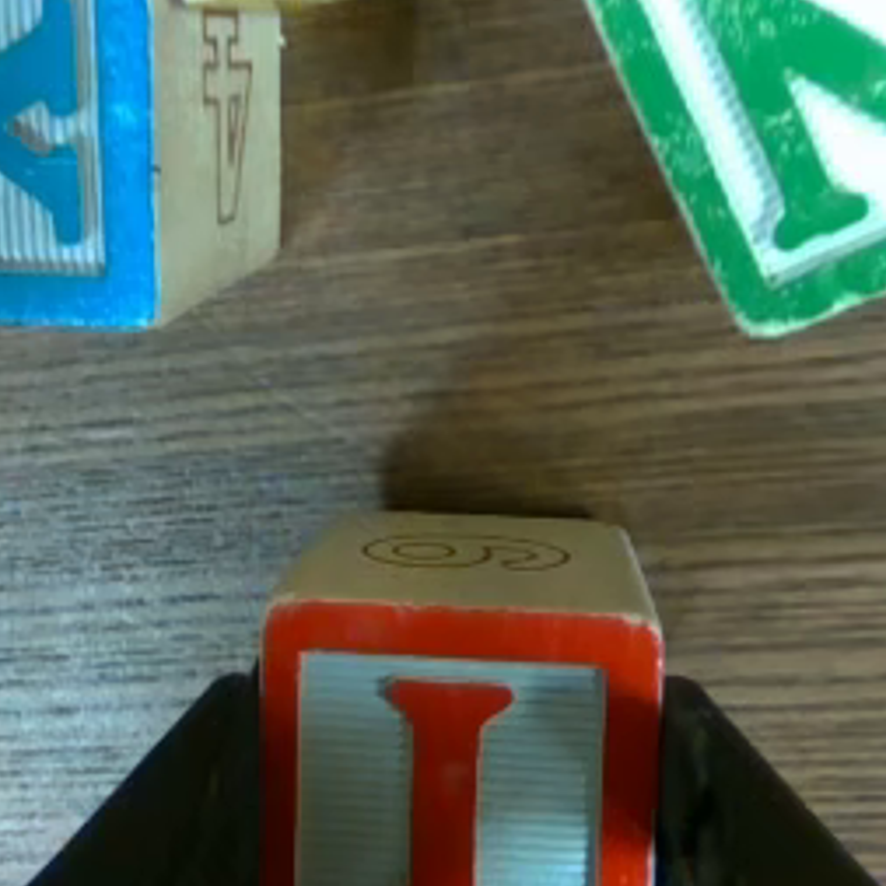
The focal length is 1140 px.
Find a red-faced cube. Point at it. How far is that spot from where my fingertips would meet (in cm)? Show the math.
Where the fingertips would meet: pixel (455, 732), depth ~ 9.5 cm
Red-faced cube: pixel (464, 646), depth ~ 8.3 cm
Forward = object depth - fingertip depth = 8.3 - 9.5 = -1.2 cm
Right of the fingertips ~ 0.1 cm
Down from the fingertips ~ -1.1 cm
Distance = sqrt(forward**2 + right**2 + down**2) = sqrt((-1.2)**2 + 0.1**2 + (-1.1)**2) = 1.6 cm
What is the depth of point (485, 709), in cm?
8.3
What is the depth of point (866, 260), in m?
0.076
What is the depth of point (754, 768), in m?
0.075
